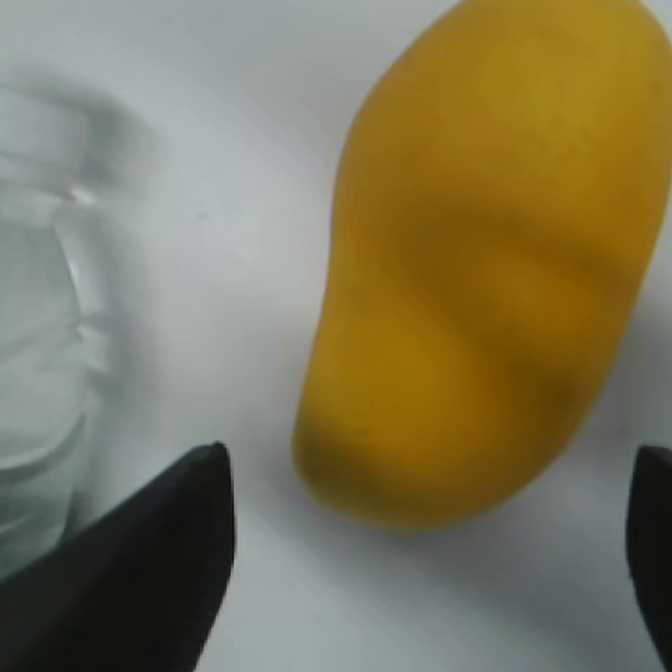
The lateral move that lines the hand up with the bottle is 3.9 inches left.
The forward distance from the fingertips along the tool axis to the bottle is 3.0 inches.
On the wrist cam picture, the bottle is away from where the fingers aim, vertically, by 2.0 inches up.
